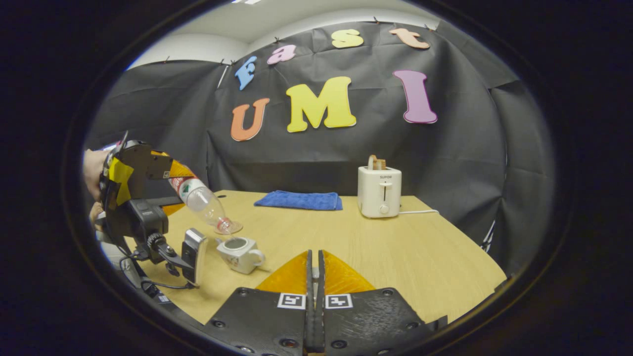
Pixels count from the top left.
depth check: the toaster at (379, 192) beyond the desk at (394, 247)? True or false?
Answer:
True.
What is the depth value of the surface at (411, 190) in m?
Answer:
0.611
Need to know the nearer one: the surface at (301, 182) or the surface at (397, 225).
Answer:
surface at (397, 225)
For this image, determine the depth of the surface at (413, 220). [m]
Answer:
0.401
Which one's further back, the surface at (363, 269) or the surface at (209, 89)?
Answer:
surface at (209, 89)
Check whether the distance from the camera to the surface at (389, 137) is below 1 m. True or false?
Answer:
True.
